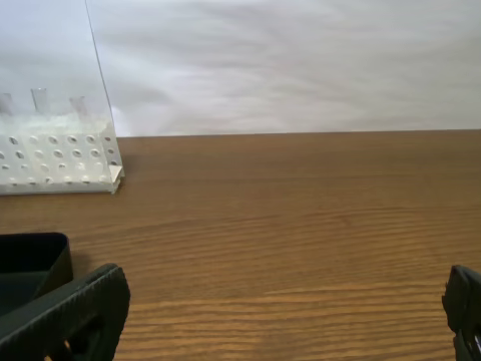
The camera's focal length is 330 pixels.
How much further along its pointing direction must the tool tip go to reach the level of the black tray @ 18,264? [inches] ~5 in.
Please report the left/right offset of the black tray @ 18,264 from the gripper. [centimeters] 27 cm to the left.
